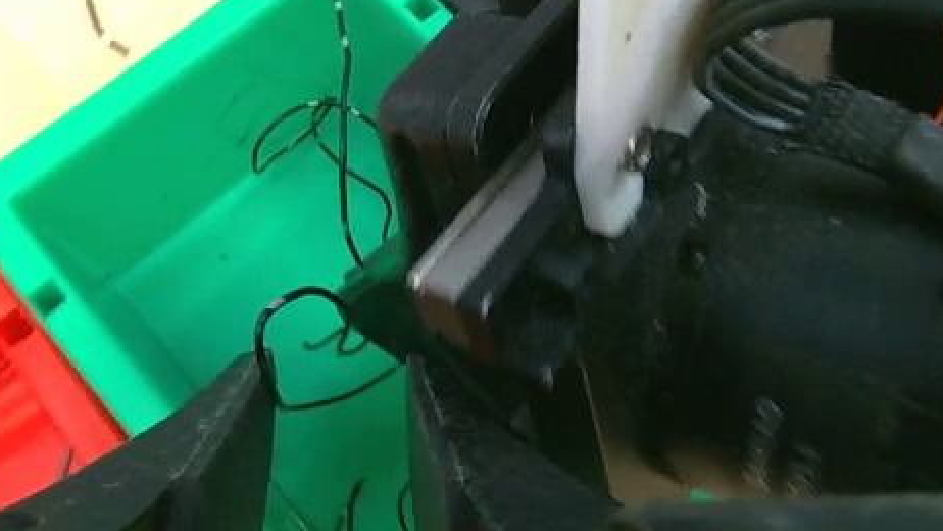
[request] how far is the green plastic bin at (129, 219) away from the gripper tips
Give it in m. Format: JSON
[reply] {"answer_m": 0.106}
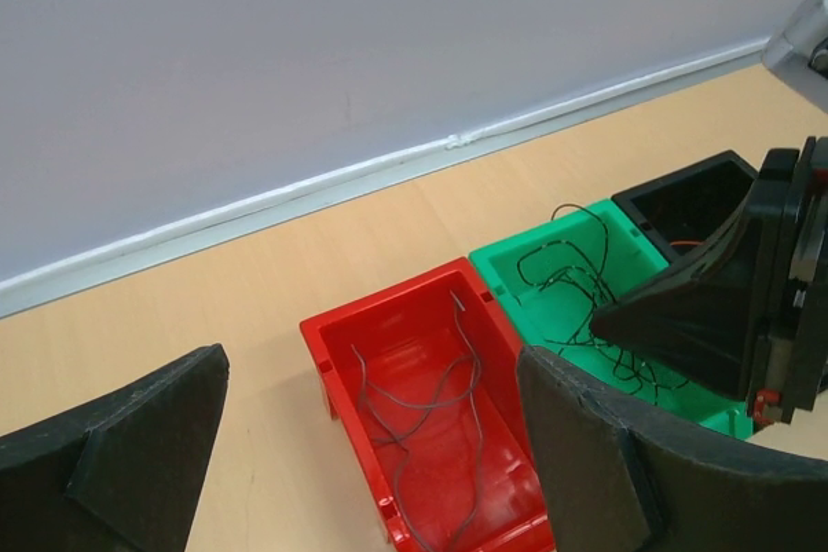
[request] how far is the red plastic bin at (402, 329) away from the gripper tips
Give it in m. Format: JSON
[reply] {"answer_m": 0.230}
